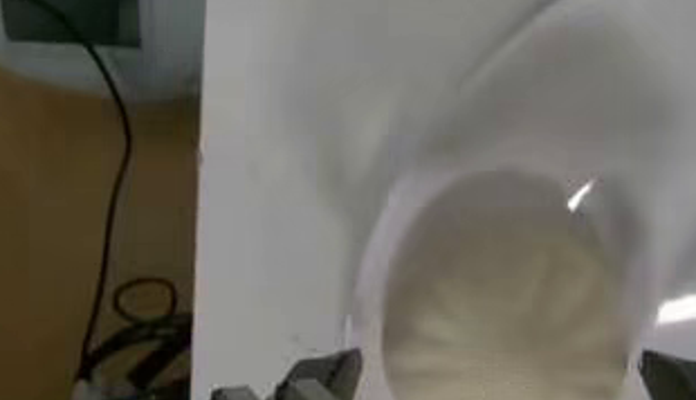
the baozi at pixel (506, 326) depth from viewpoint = 20.8 centimetres.
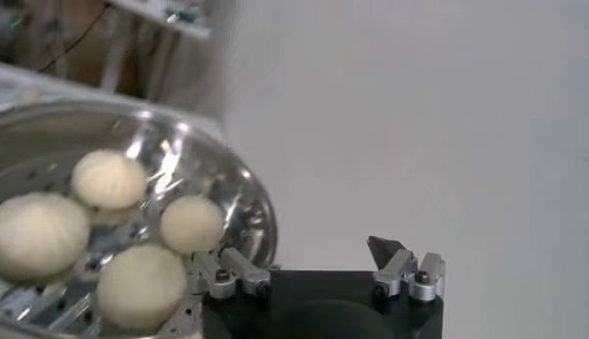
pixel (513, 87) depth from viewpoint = 32.7 centimetres.
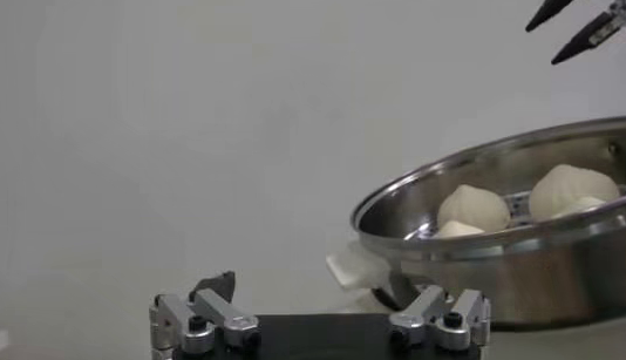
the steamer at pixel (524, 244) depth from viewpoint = 24.9 centimetres.
